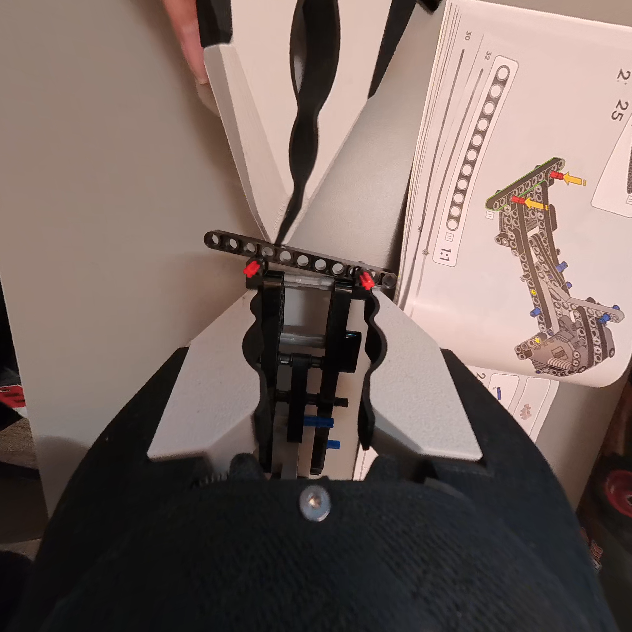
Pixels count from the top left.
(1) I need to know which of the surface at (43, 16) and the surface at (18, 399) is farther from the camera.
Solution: surface at (18, 399)
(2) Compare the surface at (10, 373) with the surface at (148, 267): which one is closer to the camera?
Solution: surface at (148, 267)
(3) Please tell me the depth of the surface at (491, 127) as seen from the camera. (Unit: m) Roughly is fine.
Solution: 0.15
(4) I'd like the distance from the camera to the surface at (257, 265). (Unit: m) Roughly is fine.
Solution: 0.12
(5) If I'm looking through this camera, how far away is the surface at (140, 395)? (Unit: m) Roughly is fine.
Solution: 0.07
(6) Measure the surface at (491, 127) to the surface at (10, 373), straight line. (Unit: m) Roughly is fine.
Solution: 0.42
